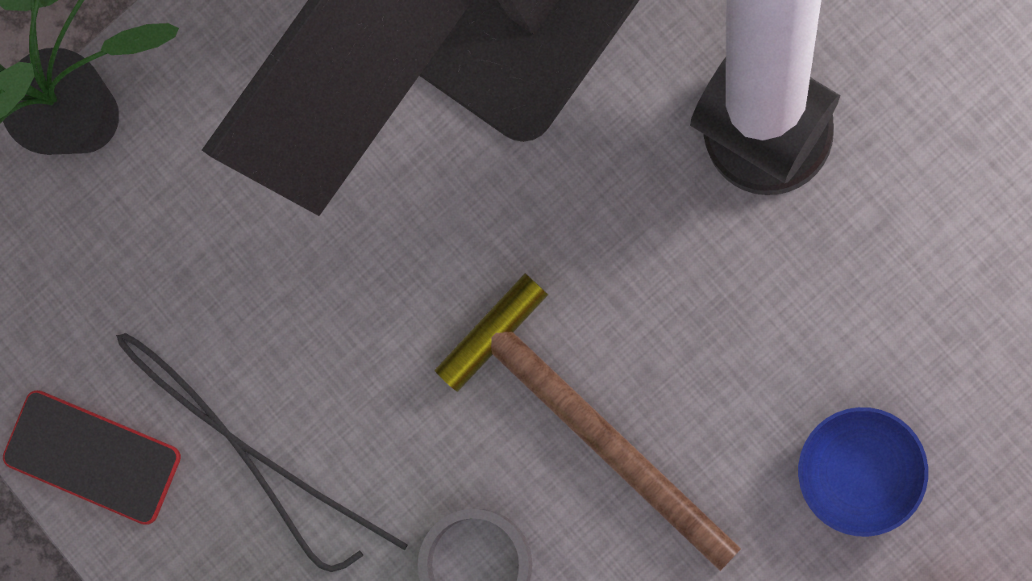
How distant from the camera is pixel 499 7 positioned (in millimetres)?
1897

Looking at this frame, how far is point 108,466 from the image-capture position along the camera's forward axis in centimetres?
191.0

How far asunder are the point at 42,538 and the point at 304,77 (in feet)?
4.211

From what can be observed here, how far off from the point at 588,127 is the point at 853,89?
0.725 feet

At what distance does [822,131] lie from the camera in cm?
178.7

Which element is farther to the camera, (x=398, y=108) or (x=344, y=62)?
(x=398, y=108)

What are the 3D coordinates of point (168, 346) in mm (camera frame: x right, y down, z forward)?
(-295, 48, 1921)

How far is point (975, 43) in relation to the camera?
184.9 centimetres

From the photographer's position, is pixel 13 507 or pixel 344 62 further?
pixel 13 507

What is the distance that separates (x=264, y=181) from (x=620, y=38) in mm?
420

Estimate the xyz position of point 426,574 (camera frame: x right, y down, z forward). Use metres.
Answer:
(-0.073, 0.232, 1.848)

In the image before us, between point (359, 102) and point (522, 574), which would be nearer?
point (359, 102)

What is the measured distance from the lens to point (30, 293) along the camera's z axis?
1943mm

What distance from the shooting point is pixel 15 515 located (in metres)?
2.670

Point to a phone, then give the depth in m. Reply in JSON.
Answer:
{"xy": [91, 457], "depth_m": 1.913}

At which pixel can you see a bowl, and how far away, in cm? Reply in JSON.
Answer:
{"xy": [863, 471], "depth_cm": 182.6}

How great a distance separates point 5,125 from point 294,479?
1.245 feet

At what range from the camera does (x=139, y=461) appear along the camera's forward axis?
1907 millimetres

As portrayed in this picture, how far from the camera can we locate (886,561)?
182.1 centimetres
